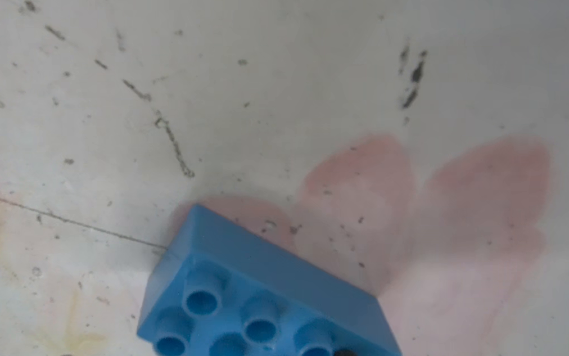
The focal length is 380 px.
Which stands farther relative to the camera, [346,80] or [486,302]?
[486,302]

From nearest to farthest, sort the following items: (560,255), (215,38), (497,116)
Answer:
(215,38), (497,116), (560,255)

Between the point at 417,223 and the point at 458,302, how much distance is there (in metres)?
0.03

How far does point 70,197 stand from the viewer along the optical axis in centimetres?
9.5

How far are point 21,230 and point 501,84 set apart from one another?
130 mm

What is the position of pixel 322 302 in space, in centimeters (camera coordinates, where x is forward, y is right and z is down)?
(10.6, 0.9, 3.0)

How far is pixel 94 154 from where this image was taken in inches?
3.59

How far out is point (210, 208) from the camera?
0.10 meters

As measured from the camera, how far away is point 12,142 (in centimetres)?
8.6

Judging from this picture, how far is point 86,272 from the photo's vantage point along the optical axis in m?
0.11

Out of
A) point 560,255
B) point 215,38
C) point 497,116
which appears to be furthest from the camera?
point 560,255

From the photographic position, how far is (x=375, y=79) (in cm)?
9.5

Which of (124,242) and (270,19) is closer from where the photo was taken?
(270,19)

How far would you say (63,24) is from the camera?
0.08 m

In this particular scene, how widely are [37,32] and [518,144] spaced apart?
4.69 inches

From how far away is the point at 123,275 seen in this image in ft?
0.36

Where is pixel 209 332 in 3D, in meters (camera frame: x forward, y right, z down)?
(0.098, -0.020, 0.037)

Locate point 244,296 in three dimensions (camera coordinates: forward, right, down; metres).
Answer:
(0.095, -0.011, 0.027)

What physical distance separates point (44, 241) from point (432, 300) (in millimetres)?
118

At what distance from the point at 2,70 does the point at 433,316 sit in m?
0.14

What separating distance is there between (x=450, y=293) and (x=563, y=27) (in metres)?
0.07

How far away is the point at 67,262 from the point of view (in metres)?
0.10
